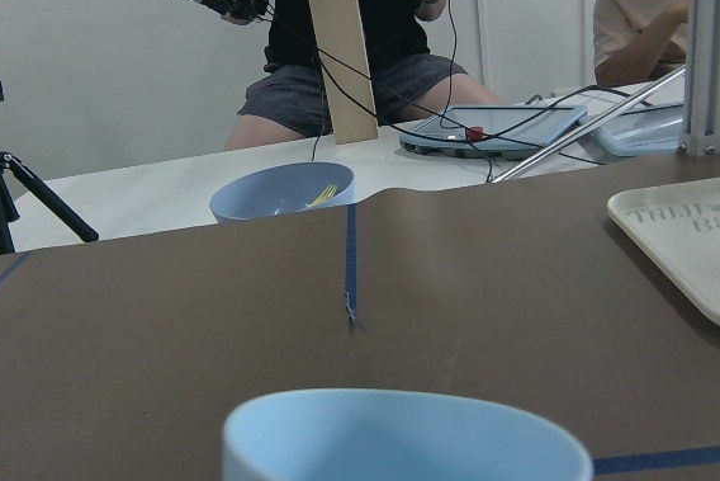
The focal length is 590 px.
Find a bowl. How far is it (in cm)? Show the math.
Location: (289, 188)
Endpoints: (210, 202), (353, 178)
Size in the image = sqrt((353 - 210)^2 + (202 - 178)^2) = 145 px
Physical size: about 19.6 cm
Distance = focal length * physical size / size in the image = 590 * 19.6 / 145 = 79.8 cm
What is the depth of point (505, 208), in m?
0.598
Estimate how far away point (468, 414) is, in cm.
17.3
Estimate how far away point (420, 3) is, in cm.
145.2
